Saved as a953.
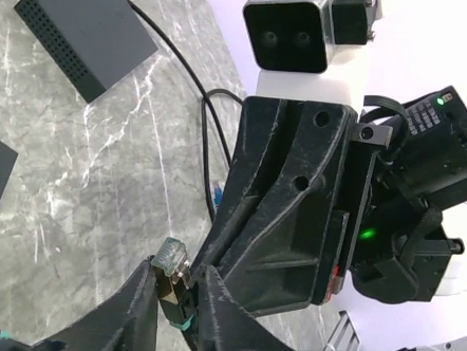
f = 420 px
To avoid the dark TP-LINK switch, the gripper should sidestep right.
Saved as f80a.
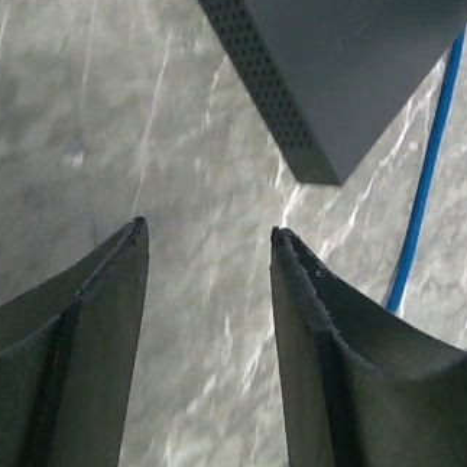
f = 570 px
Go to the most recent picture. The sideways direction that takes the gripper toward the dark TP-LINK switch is right.
